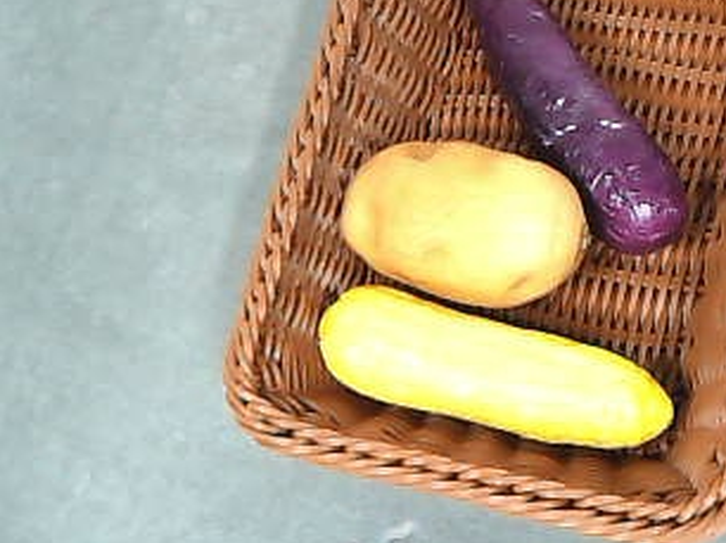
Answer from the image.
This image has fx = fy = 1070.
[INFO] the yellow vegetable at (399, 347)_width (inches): 1.4
